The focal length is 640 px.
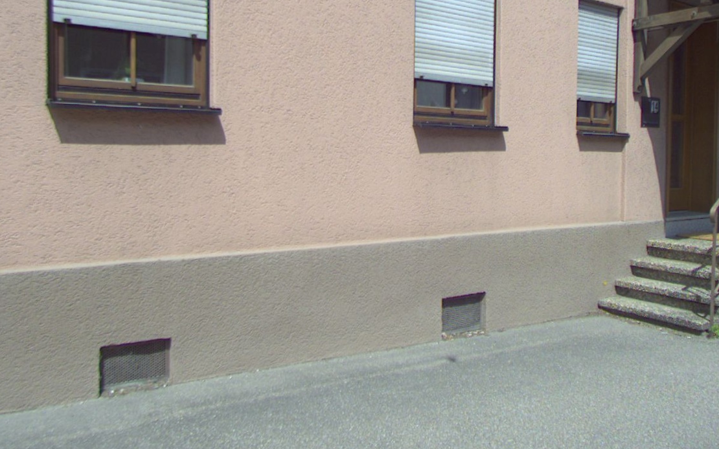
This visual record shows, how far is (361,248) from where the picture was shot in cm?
457

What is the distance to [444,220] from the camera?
5044 millimetres

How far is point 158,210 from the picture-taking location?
12.5 ft

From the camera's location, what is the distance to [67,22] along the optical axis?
11.8ft

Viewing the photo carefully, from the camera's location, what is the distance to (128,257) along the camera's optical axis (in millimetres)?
3701

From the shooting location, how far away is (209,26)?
389 cm

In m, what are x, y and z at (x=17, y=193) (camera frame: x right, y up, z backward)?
(-1.80, 0.16, -3.38)

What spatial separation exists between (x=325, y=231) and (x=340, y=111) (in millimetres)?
810

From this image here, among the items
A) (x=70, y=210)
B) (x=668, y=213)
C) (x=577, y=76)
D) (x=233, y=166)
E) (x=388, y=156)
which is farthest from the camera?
(x=668, y=213)

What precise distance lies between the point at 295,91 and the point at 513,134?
2.10m

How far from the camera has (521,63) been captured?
5.40 metres

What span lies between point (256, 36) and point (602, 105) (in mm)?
3982

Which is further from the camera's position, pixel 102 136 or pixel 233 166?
pixel 233 166

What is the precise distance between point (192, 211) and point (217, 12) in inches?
47.0

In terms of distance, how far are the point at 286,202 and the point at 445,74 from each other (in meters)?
1.68

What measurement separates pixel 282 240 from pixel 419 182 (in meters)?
1.21

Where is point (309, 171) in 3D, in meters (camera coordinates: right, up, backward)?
(-0.34, 0.35, -4.34)

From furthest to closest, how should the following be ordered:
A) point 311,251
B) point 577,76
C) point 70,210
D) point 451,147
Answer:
1. point 577,76
2. point 451,147
3. point 311,251
4. point 70,210

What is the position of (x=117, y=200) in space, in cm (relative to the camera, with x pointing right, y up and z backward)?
(-138, 13, -368)

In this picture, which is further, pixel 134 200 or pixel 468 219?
pixel 468 219

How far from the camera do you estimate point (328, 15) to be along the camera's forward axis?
14.2 ft

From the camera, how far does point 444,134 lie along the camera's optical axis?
4.98 metres
